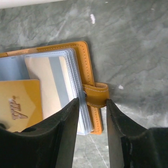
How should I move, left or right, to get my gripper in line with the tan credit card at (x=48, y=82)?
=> left
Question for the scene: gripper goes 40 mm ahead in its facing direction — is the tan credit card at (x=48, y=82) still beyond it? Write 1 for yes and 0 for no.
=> 0
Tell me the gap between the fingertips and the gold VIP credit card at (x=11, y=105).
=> about 0.089 m
